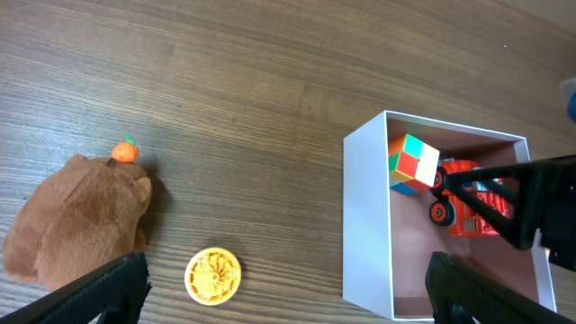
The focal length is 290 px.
Between the brown plush bear at (x=77, y=220) and the spot at pixel (x=555, y=267), the more distant from the lens is the spot at pixel (x=555, y=267).
The camera sees the spot at pixel (x=32, y=276) at a depth of 8 inches.
The spot at pixel (x=32, y=276) and the brown plush bear at (x=77, y=220) sit about 2 inches from each other.
Measured from the camera, the spot at pixel (x=480, y=253) is 15 inches away.
The segment joining the spot at pixel (x=555, y=267) and the spot at pixel (x=254, y=202) has a length of 18 inches.
Looking at the spot at pixel (x=200, y=71) and the spot at pixel (x=405, y=79), what sits nearer the lens is the spot at pixel (x=200, y=71).
The z-distance from the camera to the spot at pixel (x=448, y=202) is 14 inches.
